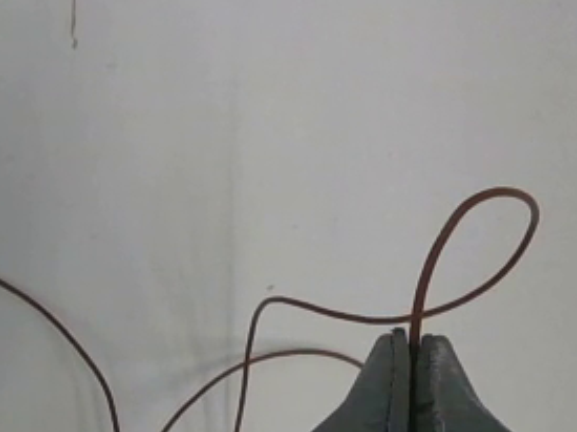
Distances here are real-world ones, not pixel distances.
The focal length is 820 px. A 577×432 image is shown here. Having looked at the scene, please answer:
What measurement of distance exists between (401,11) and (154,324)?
0.532 feet

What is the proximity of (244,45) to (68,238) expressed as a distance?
0.099 metres

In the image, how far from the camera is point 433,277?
1.092ft

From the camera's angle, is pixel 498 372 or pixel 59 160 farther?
pixel 498 372

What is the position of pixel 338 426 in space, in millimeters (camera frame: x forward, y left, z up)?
(99, -6, -26)

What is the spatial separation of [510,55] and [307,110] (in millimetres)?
96

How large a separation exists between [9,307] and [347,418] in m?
0.225

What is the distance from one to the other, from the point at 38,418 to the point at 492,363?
0.572 ft

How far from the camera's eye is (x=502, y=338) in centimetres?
33.5

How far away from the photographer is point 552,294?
0.343 meters

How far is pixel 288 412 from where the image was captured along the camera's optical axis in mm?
315

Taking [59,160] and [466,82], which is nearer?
[59,160]

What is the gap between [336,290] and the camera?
32.5 centimetres

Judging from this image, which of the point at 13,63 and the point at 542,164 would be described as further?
the point at 542,164

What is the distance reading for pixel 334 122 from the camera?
0.333m

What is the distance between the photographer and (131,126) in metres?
0.318

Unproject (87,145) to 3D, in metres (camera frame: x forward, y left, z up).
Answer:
(0.314, 0.072, 0.025)

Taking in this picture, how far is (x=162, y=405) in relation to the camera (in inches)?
12.10

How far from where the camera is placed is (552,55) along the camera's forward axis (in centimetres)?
35.7

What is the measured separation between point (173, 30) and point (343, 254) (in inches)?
4.23

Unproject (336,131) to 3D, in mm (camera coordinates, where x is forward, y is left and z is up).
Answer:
(333, -20, 34)
